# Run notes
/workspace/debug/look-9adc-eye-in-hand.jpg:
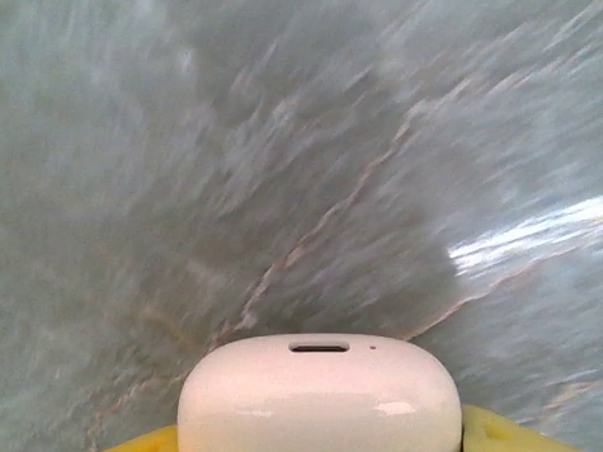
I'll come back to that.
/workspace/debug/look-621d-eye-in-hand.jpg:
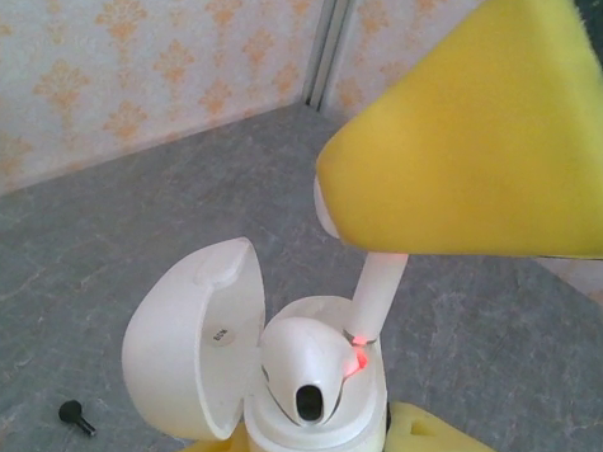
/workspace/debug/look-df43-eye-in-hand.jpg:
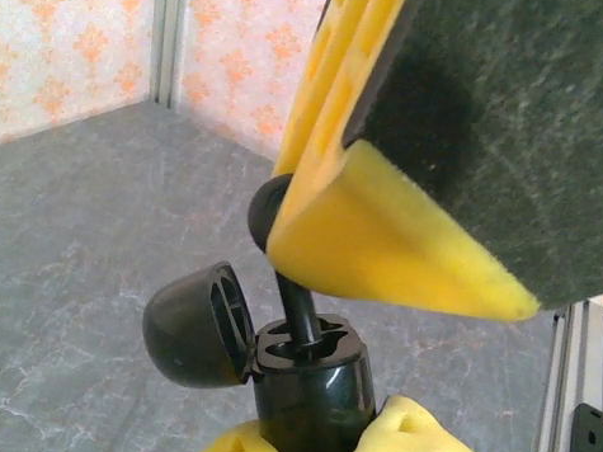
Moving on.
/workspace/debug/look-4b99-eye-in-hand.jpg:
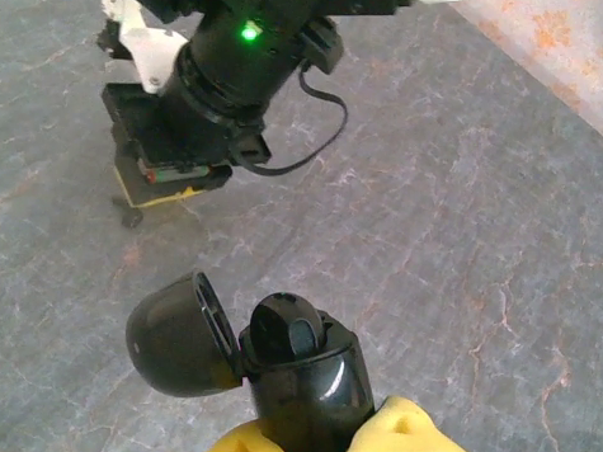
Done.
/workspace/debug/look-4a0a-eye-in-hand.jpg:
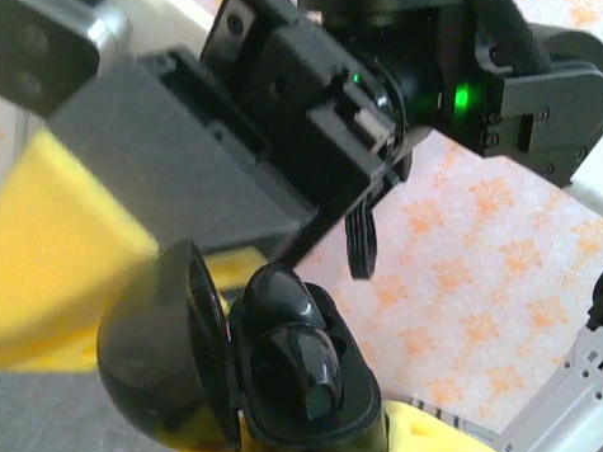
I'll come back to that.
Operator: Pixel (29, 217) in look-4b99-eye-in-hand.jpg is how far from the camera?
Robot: 14.6 inches.
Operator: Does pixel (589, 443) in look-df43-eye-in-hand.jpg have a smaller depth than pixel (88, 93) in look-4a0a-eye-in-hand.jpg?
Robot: No.
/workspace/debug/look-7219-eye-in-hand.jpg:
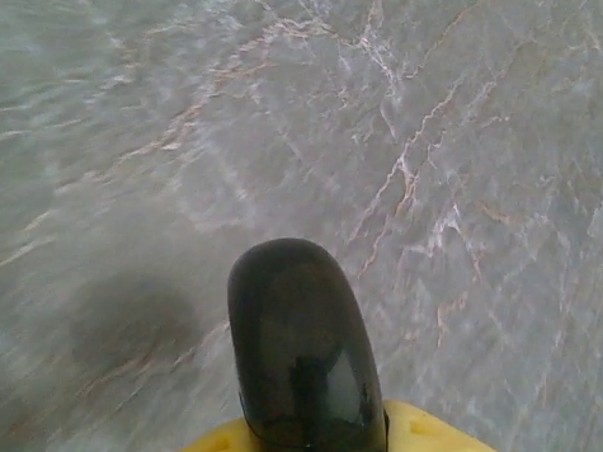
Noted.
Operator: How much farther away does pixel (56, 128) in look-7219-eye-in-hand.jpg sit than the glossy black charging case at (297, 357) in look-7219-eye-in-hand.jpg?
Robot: 1.9 inches.
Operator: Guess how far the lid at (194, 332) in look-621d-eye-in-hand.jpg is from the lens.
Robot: 2.6 inches.
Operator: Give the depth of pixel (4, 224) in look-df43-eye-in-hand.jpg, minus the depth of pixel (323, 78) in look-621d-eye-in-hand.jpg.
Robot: -11.9 inches.
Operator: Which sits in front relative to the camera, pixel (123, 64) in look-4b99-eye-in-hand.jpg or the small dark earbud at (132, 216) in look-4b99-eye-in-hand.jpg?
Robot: The small dark earbud at (132, 216) in look-4b99-eye-in-hand.jpg.
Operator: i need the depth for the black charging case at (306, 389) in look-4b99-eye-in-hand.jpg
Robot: 3.1 inches.
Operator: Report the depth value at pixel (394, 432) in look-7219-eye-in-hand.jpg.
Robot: 3.0 inches.
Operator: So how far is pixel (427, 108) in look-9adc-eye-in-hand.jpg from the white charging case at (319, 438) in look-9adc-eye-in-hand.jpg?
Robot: 2.2 inches.
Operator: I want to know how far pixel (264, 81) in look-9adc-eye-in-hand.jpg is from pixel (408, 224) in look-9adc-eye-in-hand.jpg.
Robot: 1.4 inches.
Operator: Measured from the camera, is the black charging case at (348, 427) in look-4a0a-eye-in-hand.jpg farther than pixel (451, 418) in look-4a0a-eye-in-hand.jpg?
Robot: No.
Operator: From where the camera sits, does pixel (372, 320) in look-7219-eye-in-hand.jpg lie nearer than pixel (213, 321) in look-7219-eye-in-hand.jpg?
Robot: No.
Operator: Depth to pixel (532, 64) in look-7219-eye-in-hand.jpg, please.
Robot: 9.7 inches.
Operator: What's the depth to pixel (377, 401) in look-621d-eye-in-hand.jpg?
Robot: 2.8 inches.
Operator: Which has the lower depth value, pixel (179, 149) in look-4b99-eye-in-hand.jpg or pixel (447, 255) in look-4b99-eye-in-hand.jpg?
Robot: Pixel (179, 149) in look-4b99-eye-in-hand.jpg.
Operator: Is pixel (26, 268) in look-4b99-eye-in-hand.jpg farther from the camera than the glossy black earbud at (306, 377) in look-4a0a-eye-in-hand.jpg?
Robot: Yes.
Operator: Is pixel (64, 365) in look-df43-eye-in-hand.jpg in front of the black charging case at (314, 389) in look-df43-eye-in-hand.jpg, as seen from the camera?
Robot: No.
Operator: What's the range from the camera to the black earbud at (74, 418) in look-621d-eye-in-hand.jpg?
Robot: 14.4 inches.
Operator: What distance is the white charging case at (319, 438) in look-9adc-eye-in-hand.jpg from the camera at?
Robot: 2.7 inches.
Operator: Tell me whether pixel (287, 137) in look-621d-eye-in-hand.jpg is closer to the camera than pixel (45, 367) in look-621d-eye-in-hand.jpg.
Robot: No.
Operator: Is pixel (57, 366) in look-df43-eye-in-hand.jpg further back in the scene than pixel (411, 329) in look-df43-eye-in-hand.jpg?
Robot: No.
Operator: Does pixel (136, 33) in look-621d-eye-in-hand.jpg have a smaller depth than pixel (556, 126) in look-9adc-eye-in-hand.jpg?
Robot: No.
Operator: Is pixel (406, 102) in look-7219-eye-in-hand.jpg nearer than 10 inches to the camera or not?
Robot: Yes.
